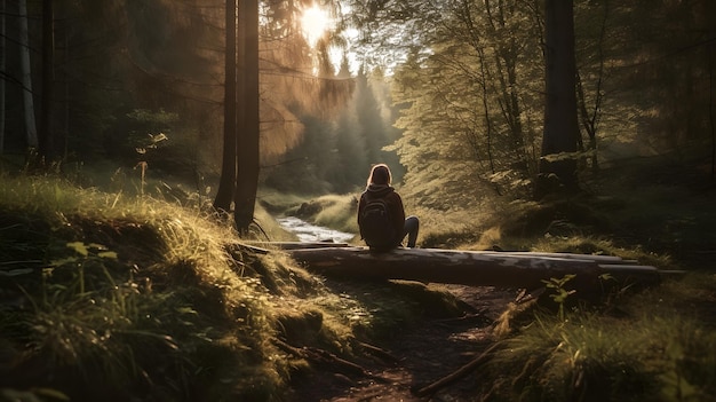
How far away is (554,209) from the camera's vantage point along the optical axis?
973cm

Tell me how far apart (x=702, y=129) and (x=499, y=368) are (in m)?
17.3

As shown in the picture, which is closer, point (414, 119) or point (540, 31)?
point (540, 31)

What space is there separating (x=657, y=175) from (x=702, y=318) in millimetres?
13118

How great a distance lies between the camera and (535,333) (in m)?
3.74

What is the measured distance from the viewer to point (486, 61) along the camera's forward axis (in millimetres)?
13125

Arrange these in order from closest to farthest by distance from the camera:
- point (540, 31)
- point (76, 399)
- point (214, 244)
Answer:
point (76, 399), point (214, 244), point (540, 31)

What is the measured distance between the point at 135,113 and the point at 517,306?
18.0 meters

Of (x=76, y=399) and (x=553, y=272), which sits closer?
(x=76, y=399)

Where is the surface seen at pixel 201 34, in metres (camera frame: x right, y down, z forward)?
(-3.65, -3.88, 10.43)

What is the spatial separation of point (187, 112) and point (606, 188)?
12.6 m

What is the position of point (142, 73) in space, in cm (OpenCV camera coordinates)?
(-489, -288, 1013)

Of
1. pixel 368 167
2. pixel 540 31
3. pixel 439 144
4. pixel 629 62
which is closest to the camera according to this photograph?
pixel 540 31

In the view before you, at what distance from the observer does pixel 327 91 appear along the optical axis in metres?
11.9

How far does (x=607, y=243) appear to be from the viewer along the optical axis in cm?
773

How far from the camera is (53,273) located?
3271mm

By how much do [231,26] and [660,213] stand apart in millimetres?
10376

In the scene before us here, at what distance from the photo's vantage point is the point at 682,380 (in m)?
2.19

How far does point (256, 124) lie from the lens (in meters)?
9.95

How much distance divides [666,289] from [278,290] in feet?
15.0

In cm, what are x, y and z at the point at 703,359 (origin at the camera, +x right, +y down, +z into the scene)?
(187, 85, 241)

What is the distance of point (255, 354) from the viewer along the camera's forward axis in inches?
146

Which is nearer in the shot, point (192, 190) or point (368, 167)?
point (192, 190)
